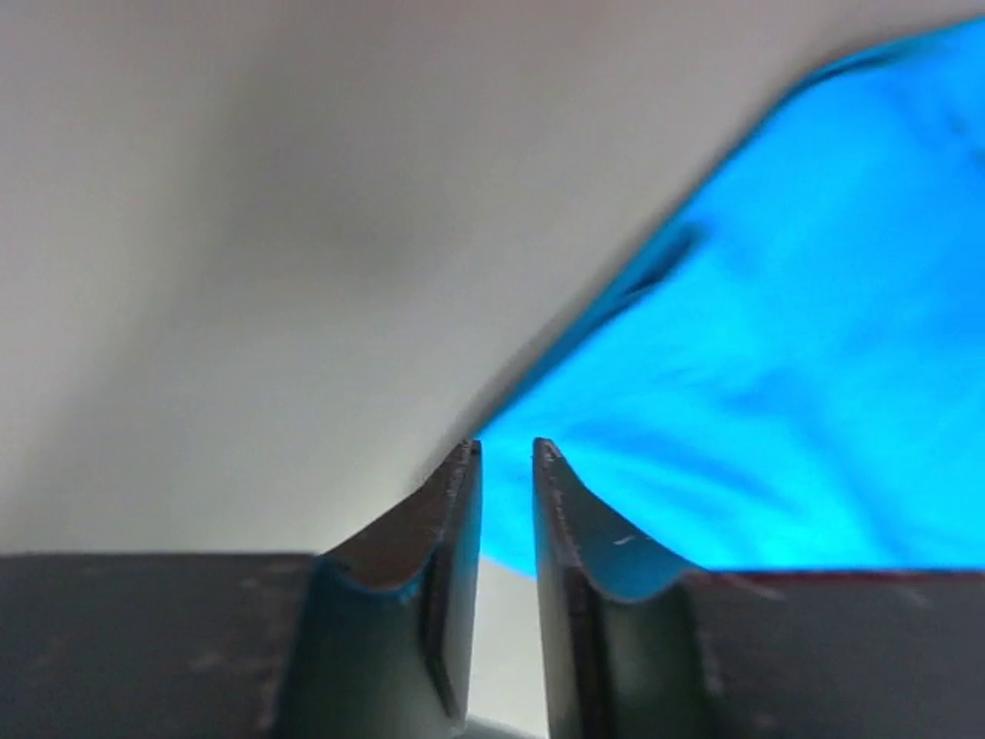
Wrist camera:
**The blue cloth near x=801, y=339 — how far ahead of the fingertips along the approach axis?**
approx. 8.2 cm

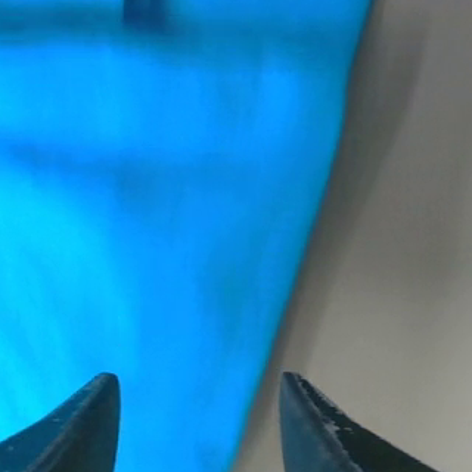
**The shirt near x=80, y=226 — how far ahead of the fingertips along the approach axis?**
approx. 6.2 cm

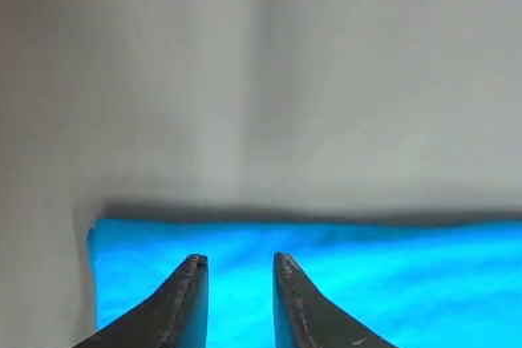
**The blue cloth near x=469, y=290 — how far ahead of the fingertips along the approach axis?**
approx. 3.0 cm

